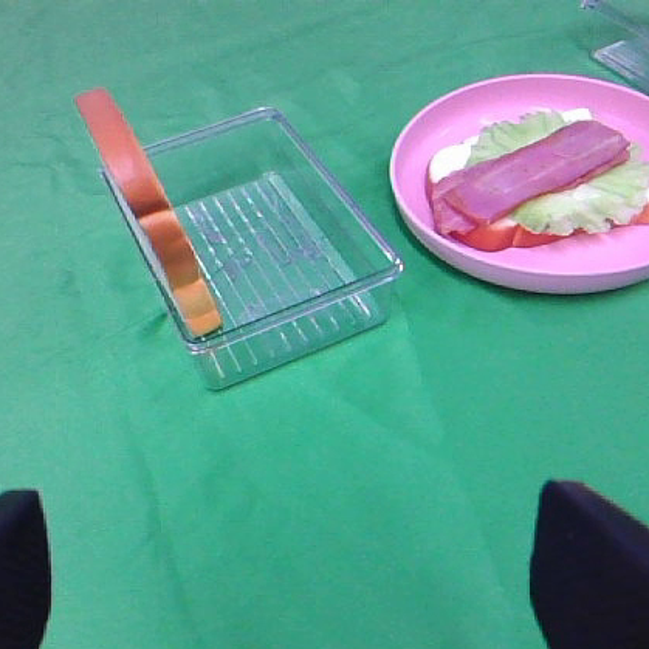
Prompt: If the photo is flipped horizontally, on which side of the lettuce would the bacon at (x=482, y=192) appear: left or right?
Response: Right

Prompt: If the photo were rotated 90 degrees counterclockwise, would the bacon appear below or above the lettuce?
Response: Below

